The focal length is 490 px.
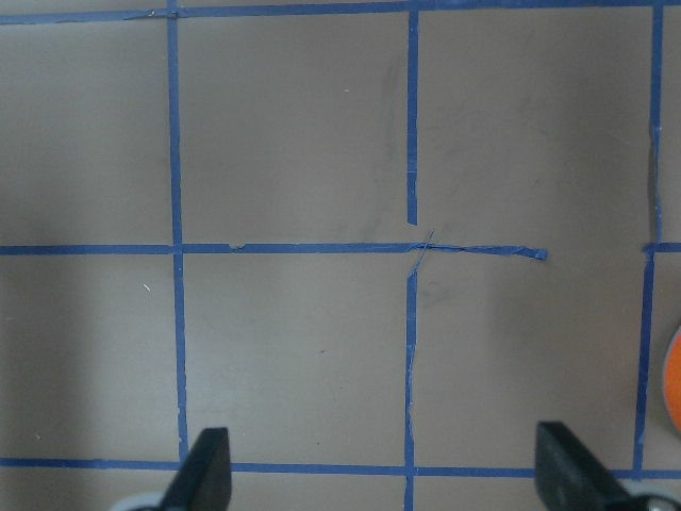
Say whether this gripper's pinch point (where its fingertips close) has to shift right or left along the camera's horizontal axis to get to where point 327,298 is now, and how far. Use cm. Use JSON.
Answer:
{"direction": "left", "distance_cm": 2.7}

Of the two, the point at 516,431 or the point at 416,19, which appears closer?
the point at 416,19

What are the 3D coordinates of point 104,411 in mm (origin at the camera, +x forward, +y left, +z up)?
(538, 258, -168)

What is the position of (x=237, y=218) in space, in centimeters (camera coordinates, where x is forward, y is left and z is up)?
(51.0, 10.7, 4.0)

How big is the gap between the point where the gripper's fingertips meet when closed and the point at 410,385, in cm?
37.1

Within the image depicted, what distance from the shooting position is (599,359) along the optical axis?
50.7cm

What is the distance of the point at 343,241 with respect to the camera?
0.507 meters

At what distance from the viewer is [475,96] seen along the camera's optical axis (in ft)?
1.600

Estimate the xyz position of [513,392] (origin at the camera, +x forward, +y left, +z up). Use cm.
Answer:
(51.4, -17.9, -14.1)

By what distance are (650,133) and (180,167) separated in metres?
0.471

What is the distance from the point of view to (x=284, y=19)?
489 mm

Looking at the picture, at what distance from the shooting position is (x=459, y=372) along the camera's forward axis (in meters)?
0.515

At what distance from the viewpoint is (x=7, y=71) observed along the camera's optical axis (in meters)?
0.507

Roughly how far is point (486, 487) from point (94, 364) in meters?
0.441

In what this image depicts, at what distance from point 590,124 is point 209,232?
1.303 feet

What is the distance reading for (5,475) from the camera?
55.1 centimetres

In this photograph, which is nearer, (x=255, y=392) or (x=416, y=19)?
(x=416, y=19)

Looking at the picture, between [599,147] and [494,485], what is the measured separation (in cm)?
36.6

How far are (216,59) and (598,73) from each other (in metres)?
0.377

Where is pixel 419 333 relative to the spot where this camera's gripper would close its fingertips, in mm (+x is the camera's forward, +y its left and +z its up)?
(353, -69, -22)

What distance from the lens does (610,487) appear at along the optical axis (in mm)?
111

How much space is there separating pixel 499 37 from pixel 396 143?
141 mm

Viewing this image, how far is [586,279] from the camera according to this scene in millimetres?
500

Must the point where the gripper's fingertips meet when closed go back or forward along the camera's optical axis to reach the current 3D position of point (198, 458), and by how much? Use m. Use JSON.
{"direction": "back", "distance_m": 0.035}

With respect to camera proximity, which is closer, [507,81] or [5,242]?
[507,81]
